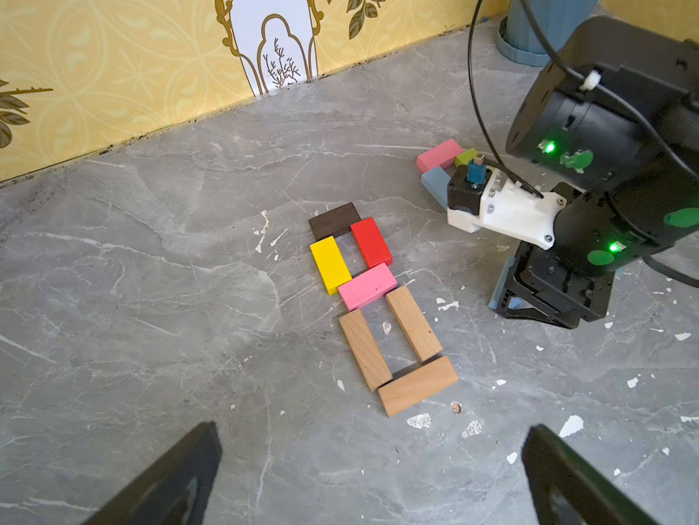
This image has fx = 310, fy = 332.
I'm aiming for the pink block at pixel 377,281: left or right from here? right
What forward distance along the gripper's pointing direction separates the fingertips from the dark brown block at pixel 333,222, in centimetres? 30.0 cm
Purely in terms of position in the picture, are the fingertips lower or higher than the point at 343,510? higher
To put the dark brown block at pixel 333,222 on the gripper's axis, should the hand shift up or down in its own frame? down
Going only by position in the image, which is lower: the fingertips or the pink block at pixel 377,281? the fingertips
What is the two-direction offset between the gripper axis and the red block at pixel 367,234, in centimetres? right by 0.3 cm, then down by 5.2 cm
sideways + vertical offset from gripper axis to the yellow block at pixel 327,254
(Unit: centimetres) left by 4.4 cm, then down by 6.7 cm
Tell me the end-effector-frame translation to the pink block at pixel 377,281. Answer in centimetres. right by 1.3 cm, then down by 8.3 cm, then forward by 23.5 cm
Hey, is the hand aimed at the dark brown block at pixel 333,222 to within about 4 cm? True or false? false
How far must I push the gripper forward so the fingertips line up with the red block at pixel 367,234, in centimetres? 28.3 cm
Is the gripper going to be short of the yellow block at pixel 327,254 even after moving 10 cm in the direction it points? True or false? true
